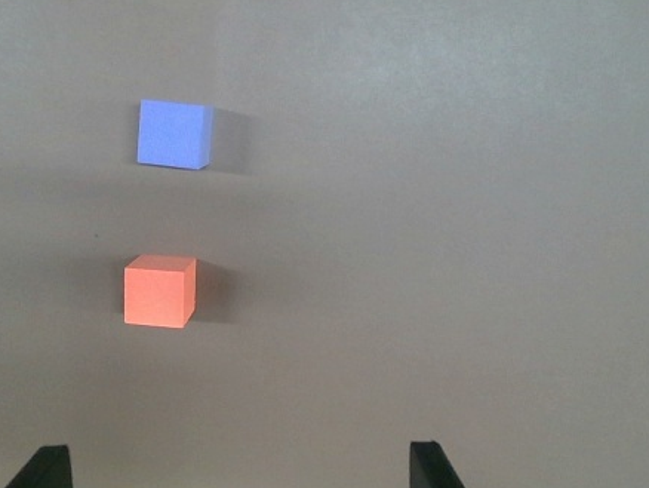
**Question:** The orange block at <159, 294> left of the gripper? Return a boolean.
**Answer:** True

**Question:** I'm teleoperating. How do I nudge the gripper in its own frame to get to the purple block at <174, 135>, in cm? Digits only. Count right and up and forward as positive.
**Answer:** -8.6, 11.8, 40.3

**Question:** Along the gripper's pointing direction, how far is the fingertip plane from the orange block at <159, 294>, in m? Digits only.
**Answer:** 0.424

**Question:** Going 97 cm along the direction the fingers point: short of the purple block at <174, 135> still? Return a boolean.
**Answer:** False

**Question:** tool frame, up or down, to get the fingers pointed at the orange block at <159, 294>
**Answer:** down

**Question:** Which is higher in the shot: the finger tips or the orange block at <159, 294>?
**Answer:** The orange block at <159, 294>

